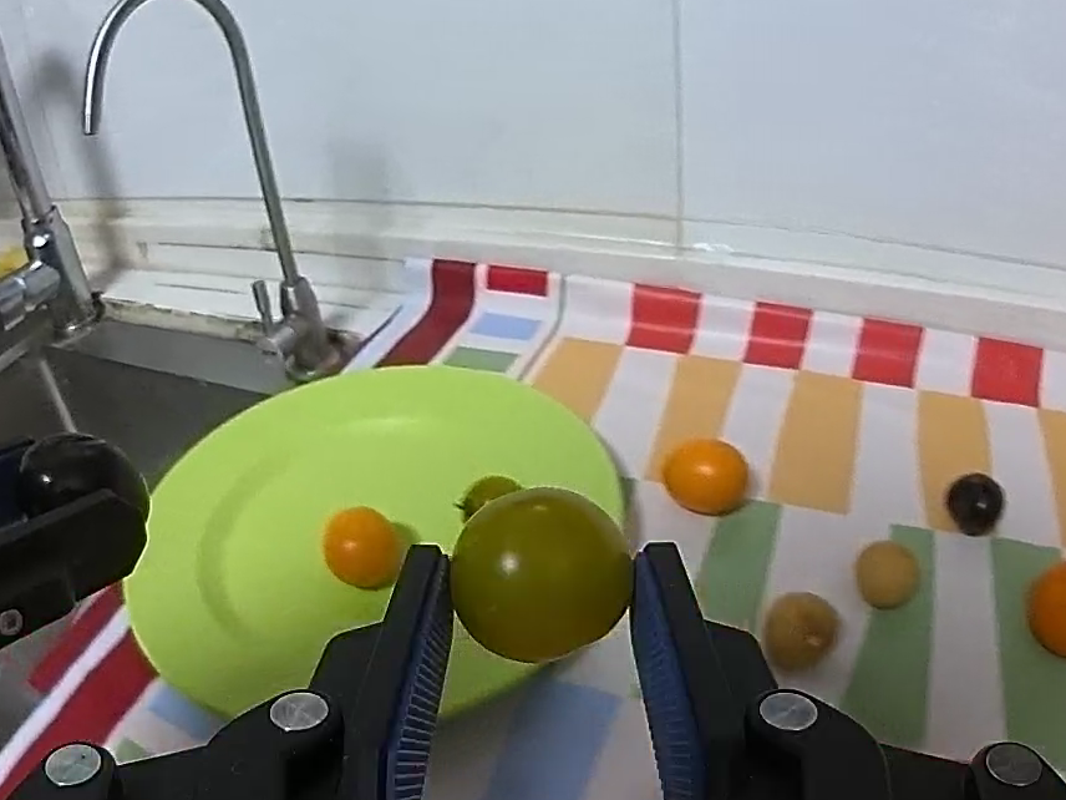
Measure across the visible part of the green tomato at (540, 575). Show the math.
Physical span ~ 2.9 cm
Endpoints: (527, 663), (554, 485)
Span in pixels = sqrt((554 - 527)**2 + (663 - 485)**2) = 180 px
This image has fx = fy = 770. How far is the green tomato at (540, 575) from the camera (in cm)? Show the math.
Depth = focal length * physical span / span in pixels = 770 * 2.9 / 180 = 12.4 cm
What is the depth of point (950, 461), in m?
0.339
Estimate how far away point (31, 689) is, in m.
0.259
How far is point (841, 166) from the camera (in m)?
0.393
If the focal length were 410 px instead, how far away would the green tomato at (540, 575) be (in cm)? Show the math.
Depth = focal length * physical span / span in pixels = 410 * 2.9 / 180 = 6.6 cm
